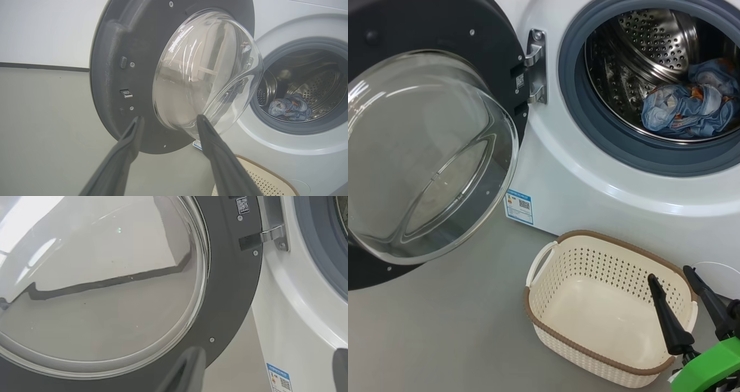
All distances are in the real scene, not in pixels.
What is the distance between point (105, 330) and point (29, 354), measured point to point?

Around 3.5 inches

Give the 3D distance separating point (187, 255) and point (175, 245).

Around 0.8 inches

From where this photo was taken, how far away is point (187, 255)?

Around 16.9 inches

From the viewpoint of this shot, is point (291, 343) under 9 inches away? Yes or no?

No

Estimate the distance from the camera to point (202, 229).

Around 16.6 inches

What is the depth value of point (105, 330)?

Around 17.6 inches

